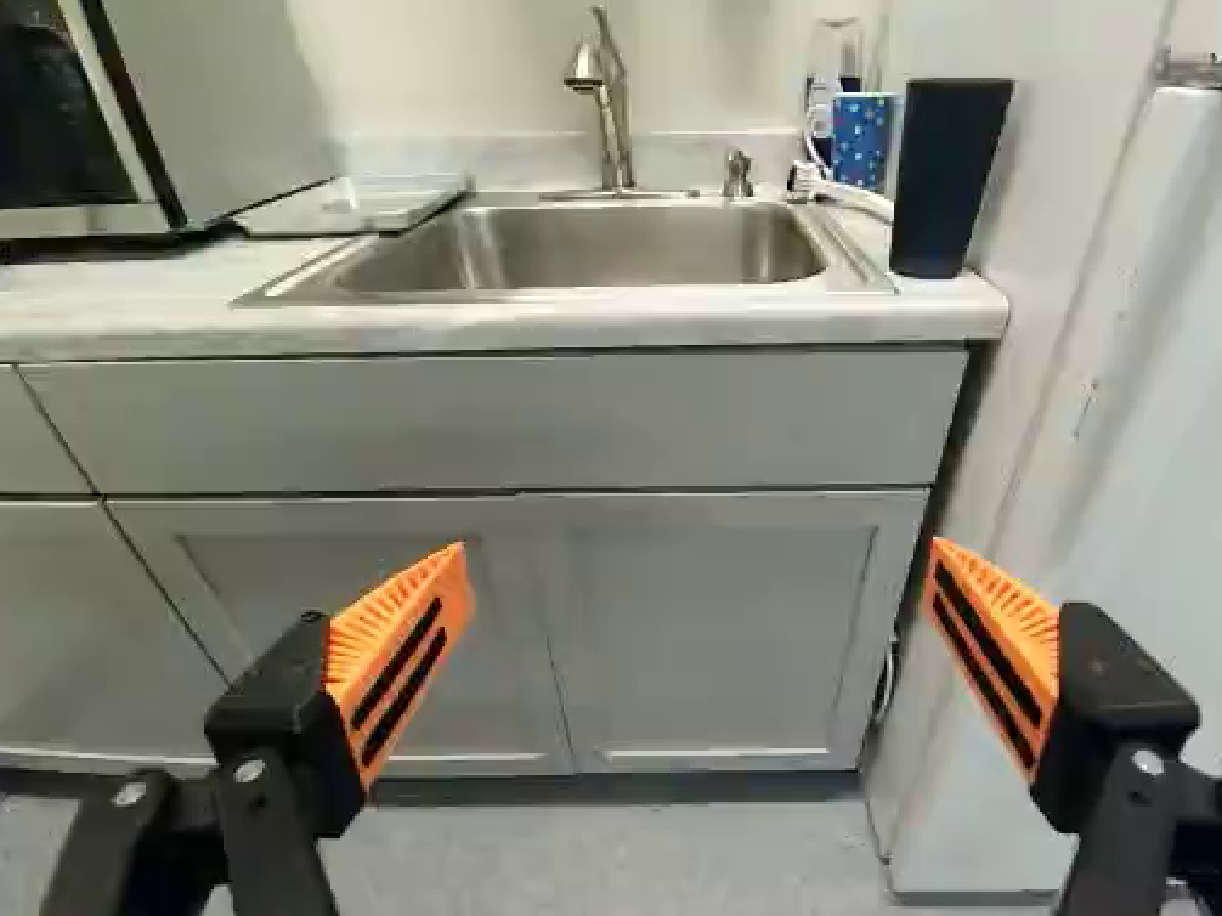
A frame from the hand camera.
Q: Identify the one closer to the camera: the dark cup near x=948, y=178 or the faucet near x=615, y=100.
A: the dark cup
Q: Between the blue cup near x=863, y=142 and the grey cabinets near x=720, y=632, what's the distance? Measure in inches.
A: ~27.8 inches
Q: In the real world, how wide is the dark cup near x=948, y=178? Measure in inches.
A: ~3.1 inches
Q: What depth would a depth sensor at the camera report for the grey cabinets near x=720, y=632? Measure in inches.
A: ~28.7 inches
